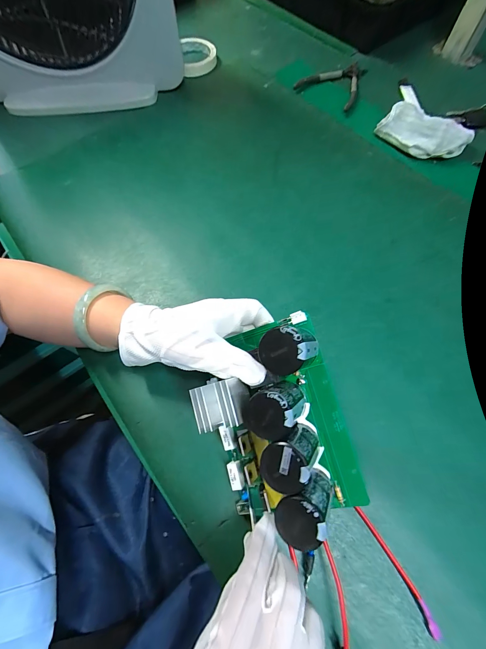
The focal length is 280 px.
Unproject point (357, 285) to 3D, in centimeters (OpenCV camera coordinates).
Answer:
(14.1, -4.8, 34.8)

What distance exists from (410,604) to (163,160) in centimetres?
58.9

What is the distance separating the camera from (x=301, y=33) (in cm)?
56.0

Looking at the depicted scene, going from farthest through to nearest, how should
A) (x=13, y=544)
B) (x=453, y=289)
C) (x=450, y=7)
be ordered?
(x=450, y=7) → (x=453, y=289) → (x=13, y=544)

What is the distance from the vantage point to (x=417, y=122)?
43.0cm

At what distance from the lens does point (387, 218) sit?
38.5 cm

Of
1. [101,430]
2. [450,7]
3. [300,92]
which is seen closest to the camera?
[101,430]

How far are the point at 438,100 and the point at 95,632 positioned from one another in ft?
2.979

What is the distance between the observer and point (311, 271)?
35.5cm

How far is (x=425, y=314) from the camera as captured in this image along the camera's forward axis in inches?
13.28

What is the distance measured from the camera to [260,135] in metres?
0.449

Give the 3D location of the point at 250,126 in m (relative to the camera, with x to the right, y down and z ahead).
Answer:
(0.013, -0.321, 0.462)

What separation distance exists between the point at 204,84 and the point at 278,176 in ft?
0.870

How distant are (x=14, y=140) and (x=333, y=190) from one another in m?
0.519

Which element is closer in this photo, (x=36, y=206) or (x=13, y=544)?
(x=13, y=544)

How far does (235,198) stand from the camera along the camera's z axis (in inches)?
15.72

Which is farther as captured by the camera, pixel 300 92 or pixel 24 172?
pixel 300 92

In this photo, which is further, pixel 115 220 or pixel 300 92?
pixel 300 92

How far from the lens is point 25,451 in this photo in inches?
9.97

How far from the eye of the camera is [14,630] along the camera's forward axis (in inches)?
7.75

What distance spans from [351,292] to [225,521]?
27.7 centimetres

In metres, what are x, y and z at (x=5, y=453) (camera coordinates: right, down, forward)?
(-0.196, 0.106, 0.235)

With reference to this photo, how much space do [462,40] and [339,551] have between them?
2.663 ft
